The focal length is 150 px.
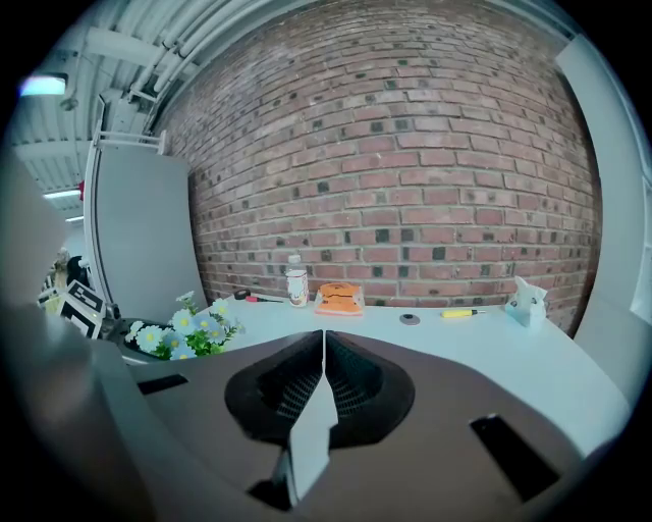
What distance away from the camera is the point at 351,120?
398mm

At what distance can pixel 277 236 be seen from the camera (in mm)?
587

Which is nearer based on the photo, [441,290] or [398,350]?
[398,350]

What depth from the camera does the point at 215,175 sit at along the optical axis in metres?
0.63

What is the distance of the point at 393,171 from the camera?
1.328ft

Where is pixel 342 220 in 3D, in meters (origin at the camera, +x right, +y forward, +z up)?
(0.055, 0.491, 0.126)

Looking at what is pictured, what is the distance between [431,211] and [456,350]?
0.38m

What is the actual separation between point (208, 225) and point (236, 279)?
13.79 inches

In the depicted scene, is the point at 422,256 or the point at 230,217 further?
the point at 230,217

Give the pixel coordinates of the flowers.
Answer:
(184, 331)

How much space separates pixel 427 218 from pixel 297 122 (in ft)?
1.83

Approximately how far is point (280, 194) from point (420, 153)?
1.613ft

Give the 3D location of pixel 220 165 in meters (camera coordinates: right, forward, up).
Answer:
(-0.528, 0.610, 0.469)

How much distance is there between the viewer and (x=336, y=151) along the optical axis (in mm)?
442

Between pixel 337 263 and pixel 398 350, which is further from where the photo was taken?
pixel 337 263

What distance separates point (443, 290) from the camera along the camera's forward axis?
0.43m

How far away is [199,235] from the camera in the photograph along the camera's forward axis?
77.4 centimetres

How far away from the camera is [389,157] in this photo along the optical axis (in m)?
0.40
